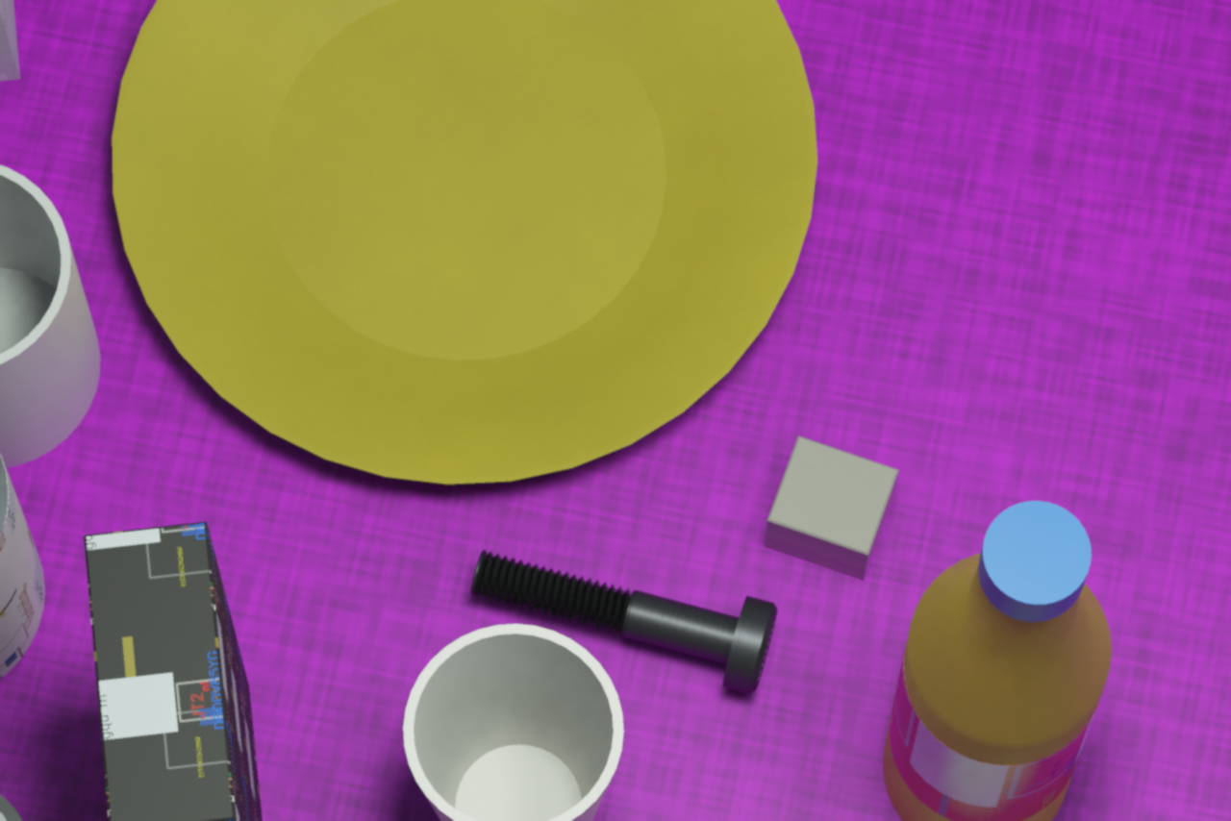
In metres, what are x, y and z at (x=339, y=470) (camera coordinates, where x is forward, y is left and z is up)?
(1.574, 0.091, -0.020)

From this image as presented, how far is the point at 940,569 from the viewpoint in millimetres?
1564

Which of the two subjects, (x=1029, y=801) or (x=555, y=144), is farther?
(x=555, y=144)

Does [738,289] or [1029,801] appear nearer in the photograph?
[1029,801]

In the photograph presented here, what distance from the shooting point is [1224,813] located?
1.54m

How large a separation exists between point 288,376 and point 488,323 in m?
0.07

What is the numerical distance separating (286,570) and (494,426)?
3.26 inches

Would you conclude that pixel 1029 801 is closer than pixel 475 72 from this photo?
Yes

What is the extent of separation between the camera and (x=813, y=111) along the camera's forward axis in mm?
1590

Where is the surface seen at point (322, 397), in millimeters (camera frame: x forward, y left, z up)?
(1566, 96, 4)

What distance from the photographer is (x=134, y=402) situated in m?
1.58

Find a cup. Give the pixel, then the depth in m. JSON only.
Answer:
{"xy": [514, 728], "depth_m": 1.526}

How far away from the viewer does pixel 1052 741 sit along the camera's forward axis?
1409mm

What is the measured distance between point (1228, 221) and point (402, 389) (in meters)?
0.28

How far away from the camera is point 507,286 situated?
159.1 cm

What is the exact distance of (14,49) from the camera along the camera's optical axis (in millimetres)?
1610

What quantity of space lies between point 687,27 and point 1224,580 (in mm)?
259

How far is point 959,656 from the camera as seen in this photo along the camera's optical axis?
1.38m

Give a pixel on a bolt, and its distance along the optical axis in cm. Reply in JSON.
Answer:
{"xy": [638, 615], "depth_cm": 153.5}
